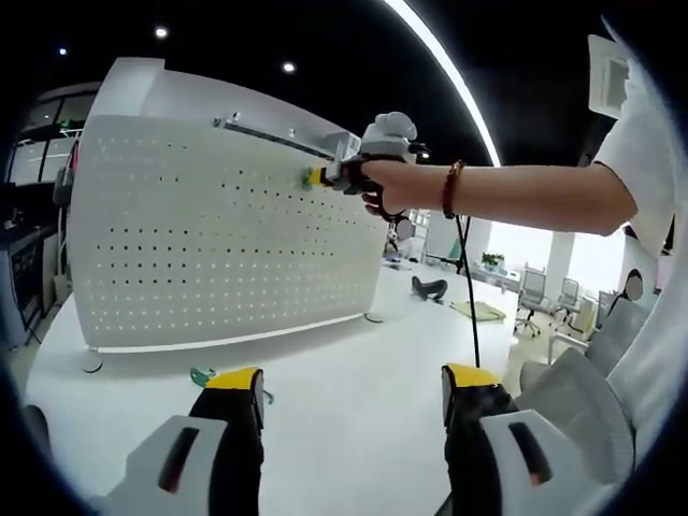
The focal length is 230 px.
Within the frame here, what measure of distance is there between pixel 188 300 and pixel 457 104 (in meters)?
3.553

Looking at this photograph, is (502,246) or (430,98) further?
(502,246)

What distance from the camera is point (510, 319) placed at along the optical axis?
810 mm

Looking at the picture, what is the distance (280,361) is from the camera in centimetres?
36.3

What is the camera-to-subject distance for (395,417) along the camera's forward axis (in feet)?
0.896

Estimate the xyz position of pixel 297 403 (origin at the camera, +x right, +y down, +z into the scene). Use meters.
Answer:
(-0.074, 0.200, 0.273)

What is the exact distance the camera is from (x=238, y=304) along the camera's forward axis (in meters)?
0.372

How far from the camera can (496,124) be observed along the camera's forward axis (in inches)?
94.64

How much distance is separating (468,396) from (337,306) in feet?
1.644

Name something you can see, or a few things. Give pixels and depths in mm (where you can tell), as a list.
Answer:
- white table [344,397]: 307 mm
- bead bracelet [449,191]

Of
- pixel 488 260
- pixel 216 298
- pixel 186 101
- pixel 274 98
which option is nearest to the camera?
pixel 216 298

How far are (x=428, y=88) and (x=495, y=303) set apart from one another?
2.776 m

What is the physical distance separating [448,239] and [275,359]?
17.534 feet

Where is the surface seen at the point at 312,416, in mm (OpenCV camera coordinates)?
(-50, 207, 254)

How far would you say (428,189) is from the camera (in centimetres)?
22.9

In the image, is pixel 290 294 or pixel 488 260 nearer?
pixel 290 294

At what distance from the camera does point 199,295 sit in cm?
31.5

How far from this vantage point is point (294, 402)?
0.897 ft
